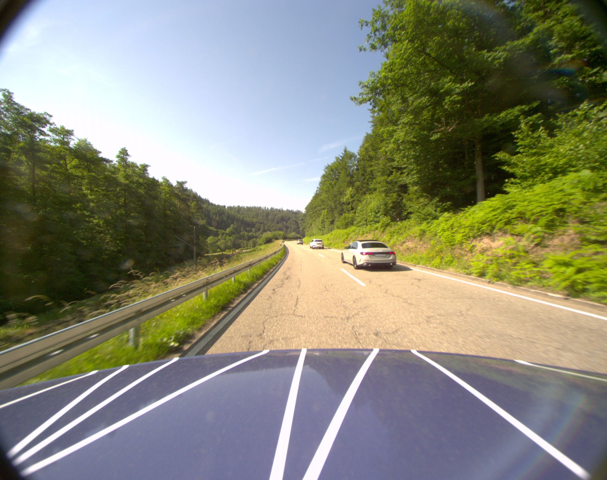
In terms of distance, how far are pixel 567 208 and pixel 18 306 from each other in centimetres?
4184

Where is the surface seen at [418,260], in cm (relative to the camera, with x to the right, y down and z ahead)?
(627, 102, 1179)

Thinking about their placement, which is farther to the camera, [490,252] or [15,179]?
[15,179]

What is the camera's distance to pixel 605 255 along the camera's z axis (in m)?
5.08

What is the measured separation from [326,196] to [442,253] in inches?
2624

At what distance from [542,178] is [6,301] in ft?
143

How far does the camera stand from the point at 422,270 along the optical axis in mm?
10548

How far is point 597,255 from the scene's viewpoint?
5.13m

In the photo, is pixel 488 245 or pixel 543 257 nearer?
pixel 543 257

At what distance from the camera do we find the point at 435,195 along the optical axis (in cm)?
1868

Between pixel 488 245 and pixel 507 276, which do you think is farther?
pixel 488 245

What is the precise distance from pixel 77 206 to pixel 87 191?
4.26 meters

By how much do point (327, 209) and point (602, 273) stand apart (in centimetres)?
6171

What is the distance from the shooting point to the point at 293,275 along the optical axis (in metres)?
10.4

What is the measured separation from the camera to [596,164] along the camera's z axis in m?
6.54

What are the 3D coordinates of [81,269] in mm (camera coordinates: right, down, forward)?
(-31616, 3819, 30251)

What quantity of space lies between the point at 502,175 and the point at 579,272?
16003 mm

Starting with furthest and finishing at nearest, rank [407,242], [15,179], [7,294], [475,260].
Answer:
1. [7,294]
2. [15,179]
3. [407,242]
4. [475,260]

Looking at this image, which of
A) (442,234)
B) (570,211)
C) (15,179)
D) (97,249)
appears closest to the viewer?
(570,211)

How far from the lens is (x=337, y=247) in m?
32.5

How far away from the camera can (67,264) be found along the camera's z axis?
2851 cm

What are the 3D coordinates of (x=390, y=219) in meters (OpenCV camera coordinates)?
(10.54, -2.76, 26.17)

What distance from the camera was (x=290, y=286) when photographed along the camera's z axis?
7.88 m
